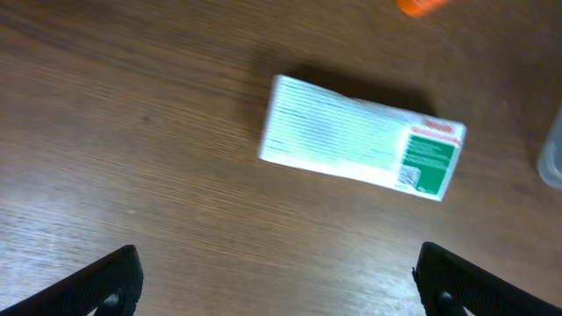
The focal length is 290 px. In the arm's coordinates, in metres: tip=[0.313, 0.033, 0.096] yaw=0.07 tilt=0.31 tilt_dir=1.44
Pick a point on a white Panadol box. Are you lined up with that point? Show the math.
White Panadol box: pixel (363, 140)
Going straight down, the gripper lands at: (270, 182)
Error right in the image ≈ 0.055 m
Error up in the image ≈ 0.033 m
Image right, in the arm's axes = (cos(yaw), sin(yaw)) = (cos(0.07), sin(0.07)) = (0.998, 0.070)
Image up, in the arm's axes = (-sin(yaw), cos(yaw)) = (-0.070, 0.998)
Move = error right × image right + error up × image up = 0.055 × (0.998, 0.070) + 0.033 × (-0.070, 0.998) = (0.053, 0.037) m
Goal = tip + move = (0.313, 0.033) + (0.053, 0.037) = (0.366, 0.070) m
Distance to move = √(0.053² + 0.037²) = 0.065 m
Lined up (within 0.02 m)? 0.065 ≥ 0.02, so no
